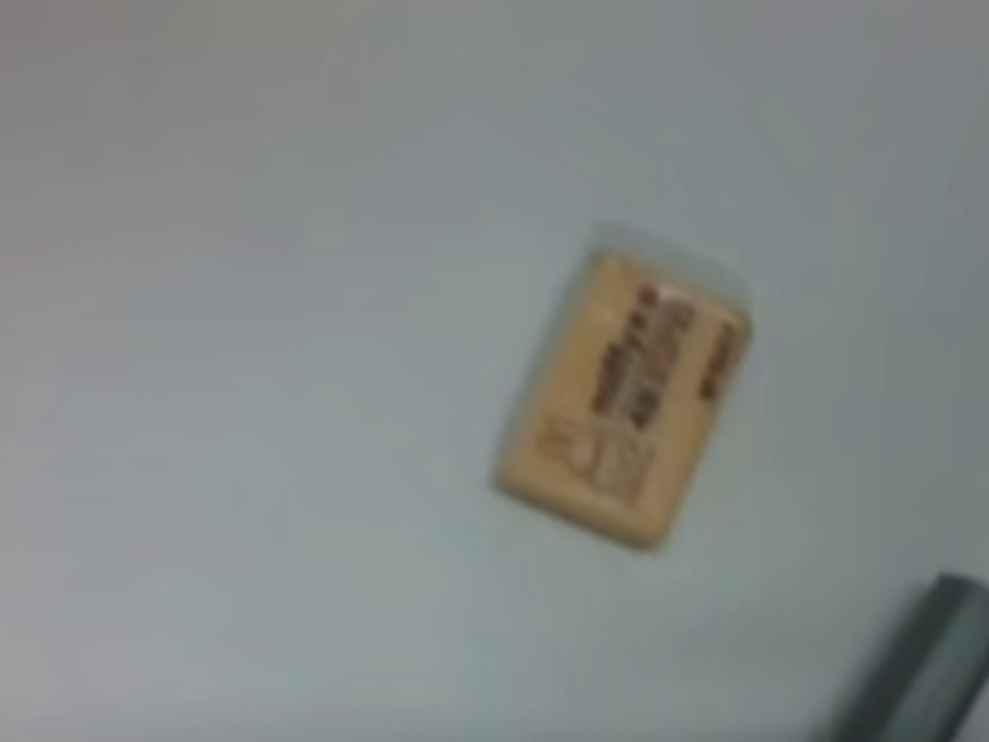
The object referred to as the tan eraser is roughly 3 cm long.
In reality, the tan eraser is 2 cm wide.
